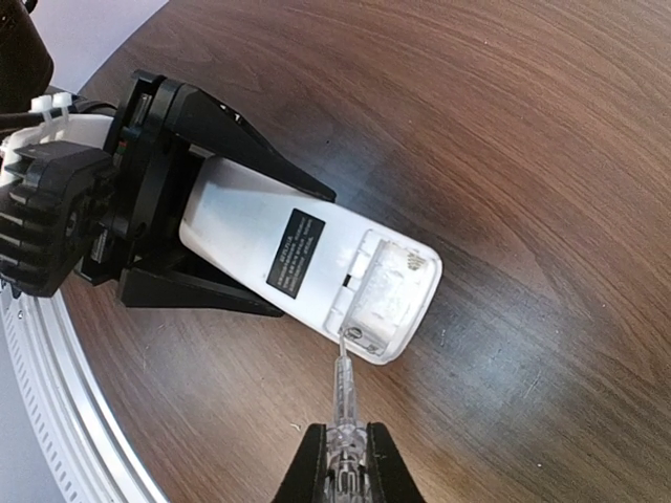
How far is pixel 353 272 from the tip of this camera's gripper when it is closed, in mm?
70

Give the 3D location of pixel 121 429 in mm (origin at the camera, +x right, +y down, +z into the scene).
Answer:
(-167, 137, 212)

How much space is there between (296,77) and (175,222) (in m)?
0.17

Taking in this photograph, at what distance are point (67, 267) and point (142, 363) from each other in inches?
6.90

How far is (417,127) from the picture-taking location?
22.4 cm

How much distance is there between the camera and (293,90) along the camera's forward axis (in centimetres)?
26.4

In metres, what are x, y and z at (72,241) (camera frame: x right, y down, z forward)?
(-0.077, -0.002, 0.082)

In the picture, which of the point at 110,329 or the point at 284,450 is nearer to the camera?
the point at 284,450

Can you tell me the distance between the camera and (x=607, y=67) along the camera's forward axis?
200mm

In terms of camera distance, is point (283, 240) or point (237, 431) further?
point (237, 431)

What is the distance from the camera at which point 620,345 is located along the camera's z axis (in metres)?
0.15

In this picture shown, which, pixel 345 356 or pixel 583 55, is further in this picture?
pixel 583 55

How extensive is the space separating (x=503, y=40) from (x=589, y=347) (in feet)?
0.77

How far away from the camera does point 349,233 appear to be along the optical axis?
0.14 meters

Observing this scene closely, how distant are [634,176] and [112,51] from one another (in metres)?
0.65

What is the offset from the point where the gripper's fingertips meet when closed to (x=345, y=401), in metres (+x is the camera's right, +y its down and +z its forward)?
(0.000, -0.007, 0.012)

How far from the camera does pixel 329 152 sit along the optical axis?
23.5 cm

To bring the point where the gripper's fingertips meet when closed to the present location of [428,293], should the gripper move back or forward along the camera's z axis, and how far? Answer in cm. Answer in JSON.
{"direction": "forward", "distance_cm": 4.8}

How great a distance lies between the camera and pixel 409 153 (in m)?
0.22

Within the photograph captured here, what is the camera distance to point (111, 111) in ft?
0.47

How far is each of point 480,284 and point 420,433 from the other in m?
0.09

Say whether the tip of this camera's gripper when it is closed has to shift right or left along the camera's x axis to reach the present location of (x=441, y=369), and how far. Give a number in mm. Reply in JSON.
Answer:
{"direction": "right", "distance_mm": 52}

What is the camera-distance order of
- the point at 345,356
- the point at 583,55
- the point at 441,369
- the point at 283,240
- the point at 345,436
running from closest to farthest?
the point at 345,436 < the point at 345,356 < the point at 283,240 < the point at 441,369 < the point at 583,55

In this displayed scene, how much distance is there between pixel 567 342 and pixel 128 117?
0.24 m

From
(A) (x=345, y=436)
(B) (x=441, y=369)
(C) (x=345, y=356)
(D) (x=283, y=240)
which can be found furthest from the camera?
(B) (x=441, y=369)

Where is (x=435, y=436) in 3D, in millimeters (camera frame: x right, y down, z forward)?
(50, 98, 164)

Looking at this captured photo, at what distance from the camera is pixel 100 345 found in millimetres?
241
